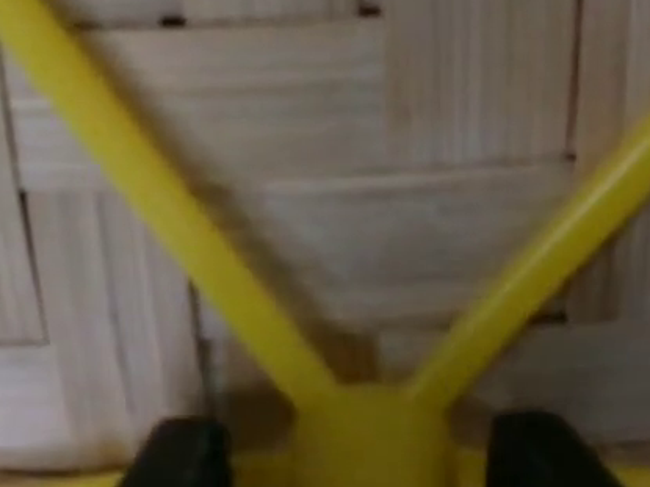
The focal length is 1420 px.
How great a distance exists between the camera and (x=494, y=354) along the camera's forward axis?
12.0cm

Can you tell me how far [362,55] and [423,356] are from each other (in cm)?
2.9

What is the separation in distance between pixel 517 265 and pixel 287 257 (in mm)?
19

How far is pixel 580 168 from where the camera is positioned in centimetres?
11.4

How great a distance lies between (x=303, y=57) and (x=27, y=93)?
0.022m

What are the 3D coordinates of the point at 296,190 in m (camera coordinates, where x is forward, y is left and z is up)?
(0.114, 0.002, 0.004)

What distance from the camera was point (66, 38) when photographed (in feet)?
0.350

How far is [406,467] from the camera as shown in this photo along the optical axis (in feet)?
0.381

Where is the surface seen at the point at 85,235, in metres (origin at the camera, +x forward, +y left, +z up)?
(0.117, 0.020, 0.001)

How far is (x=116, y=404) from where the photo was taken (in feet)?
0.413

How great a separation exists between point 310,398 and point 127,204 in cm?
2.2

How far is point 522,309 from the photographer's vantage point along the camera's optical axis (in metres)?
0.118

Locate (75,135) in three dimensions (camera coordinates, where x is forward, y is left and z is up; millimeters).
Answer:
(112, 20, 9)

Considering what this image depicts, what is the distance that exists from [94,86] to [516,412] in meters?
0.044

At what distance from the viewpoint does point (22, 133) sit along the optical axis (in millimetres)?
112

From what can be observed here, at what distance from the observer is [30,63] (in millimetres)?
106

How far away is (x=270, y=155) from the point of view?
113 millimetres
